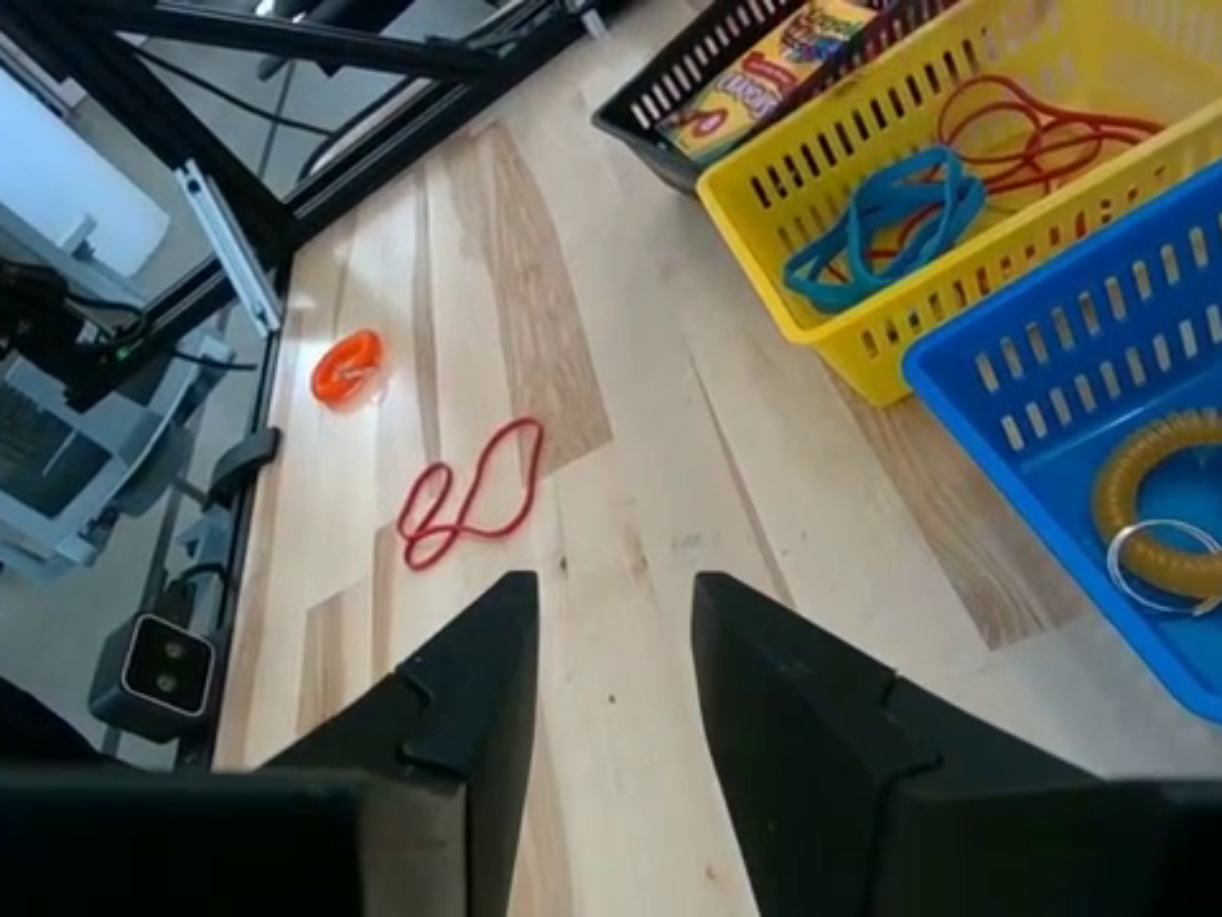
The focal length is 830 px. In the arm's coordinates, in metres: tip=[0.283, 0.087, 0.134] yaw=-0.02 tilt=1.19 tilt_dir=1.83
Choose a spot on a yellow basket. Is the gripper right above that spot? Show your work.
Yellow basket: at (1207, 64)
Going straight down, the gripper lands at: (932, 887)
Gap right in the image ~ 0.152 m
Gap up in the image ~ 0.196 m
Image right, in the arm's axes = (cos(yaw), sin(yaw)) = (cos(-0.02), sin(-0.02)) = (1.000, -0.020)
Image up, in the arm's axes = (-sin(yaw), cos(yaw)) = (0.020, 1.000)
Move = gap right * image right + gap up * image up = 0.152 * (1.000, -0.020) + 0.196 * (0.020, 1.000) = (0.156, 0.193) m
New position = tip + move = (0.283, 0.087) + (0.156, 0.193) = (0.439, 0.280) m
Distance to move = sqrt(0.156**2 + 0.193**2) = 0.248 m
Lined up (within 0.02 m)? 0.248 >= 0.02, so no
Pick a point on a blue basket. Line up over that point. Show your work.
Blue basket: at (1116, 342)
Going straight down, the gripper lands at: (932, 887)
Gap right in the image ~ 0.092 m
Gap up in the image ~ 0.114 m
Image right, in the arm's axes = (cos(yaw), sin(yaw)) = (cos(-0.02), sin(-0.02)) = (1.000, -0.020)
Image up, in the arm's axes = (-sin(yaw), cos(yaw)) = (0.020, 1.000)
Move = gap right * image right + gap up * image up = 0.092 * (1.000, -0.020) + 0.114 * (0.020, 1.000) = (0.094, 0.112) m
New position = tip + move = (0.283, 0.087) + (0.094, 0.112) = (0.377, 0.199) m
Distance to move = sqrt(0.094**2 + 0.112**2) = 0.146 m
Lined up before moving (within 0.02 m)? 0.146 >= 0.02, so no
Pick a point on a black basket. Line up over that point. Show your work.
Black basket: at (670, 164)
Going straight down, the gripper lands at: (932, 887)
Gap right in the image ~ -0.011 m
Gap up in the image ~ 0.288 m
Image right, in the arm's axes = (cos(yaw), sin(yaw)) = (cos(-0.02), sin(-0.02)) = (1.000, -0.020)
Image up, in the arm's axes = (-sin(yaw), cos(yaw)) = (0.020, 1.000)
Move = gap right * image right + gap up * image up = -0.011 * (1.000, -0.020) + 0.288 * (0.020, 1.000) = (-0.005, 0.288) m
New position = tip + move = (0.283, 0.087) + (-0.005, 0.288) = (0.278, 0.375) m
Distance to move = sqrt((-0.005)**2 + 0.288**2) = 0.288 m
Lined up before moving (within 0.02 m)? 0.288 >= 0.02, so no
